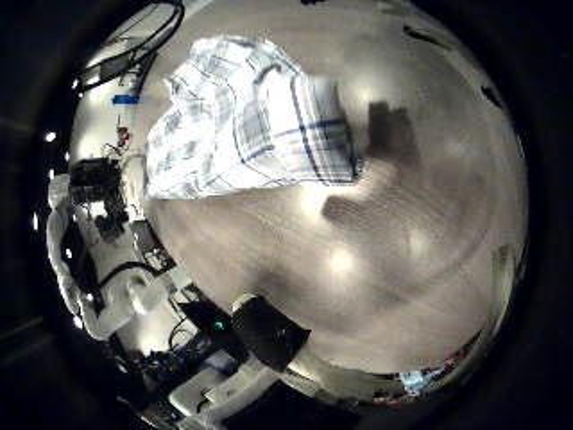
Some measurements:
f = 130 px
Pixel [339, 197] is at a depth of eleven centimetres.
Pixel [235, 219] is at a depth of eighteen centimetres.
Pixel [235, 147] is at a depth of eight centimetres.
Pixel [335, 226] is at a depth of twelve centimetres.
